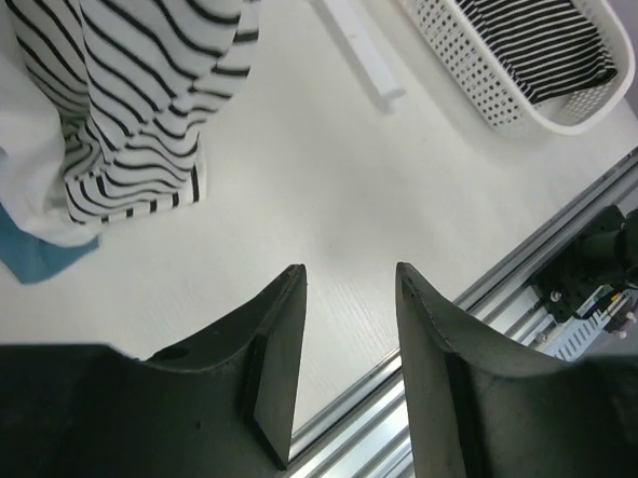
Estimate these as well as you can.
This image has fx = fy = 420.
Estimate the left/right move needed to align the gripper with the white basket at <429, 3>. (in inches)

Right by 3.5 inches.

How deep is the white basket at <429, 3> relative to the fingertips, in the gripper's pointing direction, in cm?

Roughly 41.9 centimetres.

